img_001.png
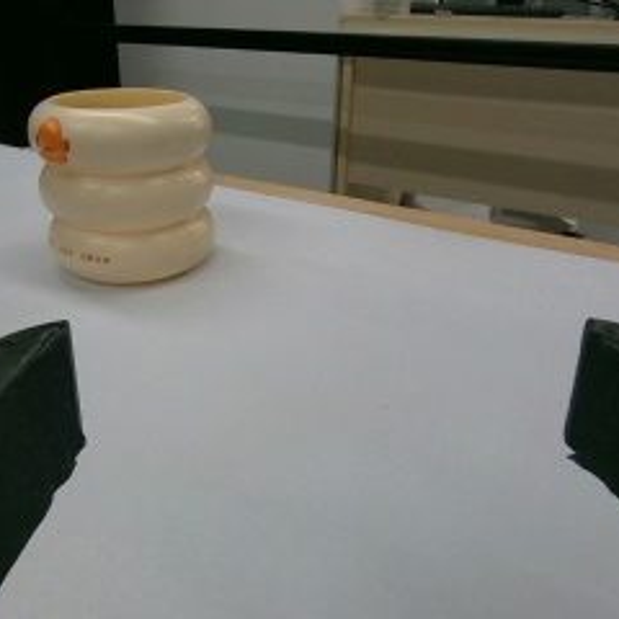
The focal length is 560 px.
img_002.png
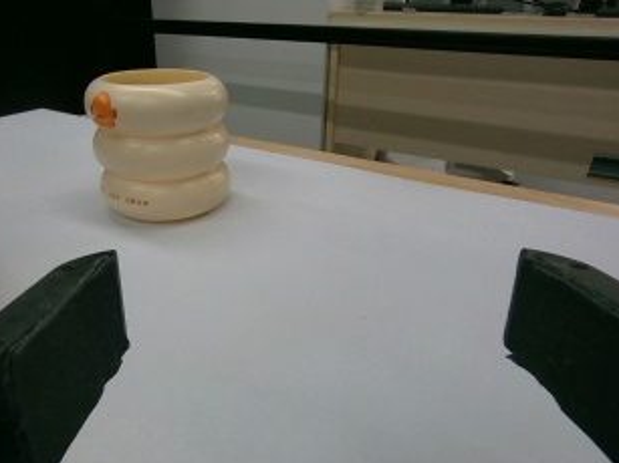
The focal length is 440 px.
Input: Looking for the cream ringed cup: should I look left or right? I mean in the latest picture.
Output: left
